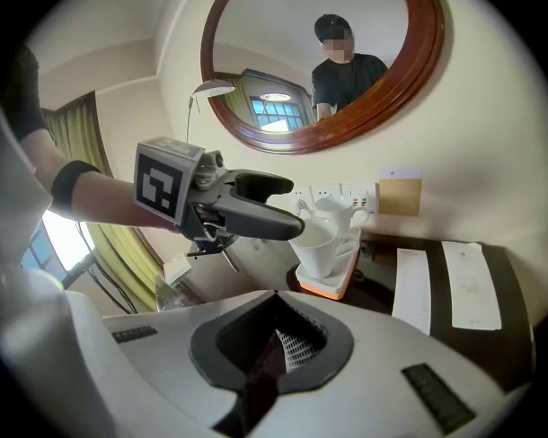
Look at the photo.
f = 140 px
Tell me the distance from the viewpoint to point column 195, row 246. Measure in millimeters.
191
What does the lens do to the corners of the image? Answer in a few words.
Darkens them to black
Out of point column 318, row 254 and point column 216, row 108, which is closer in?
point column 318, row 254
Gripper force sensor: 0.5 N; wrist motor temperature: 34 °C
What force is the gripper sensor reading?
The gripper force sensor reads 0.5 N.
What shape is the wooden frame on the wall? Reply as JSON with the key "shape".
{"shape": "oval"}
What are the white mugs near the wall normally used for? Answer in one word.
Drinking
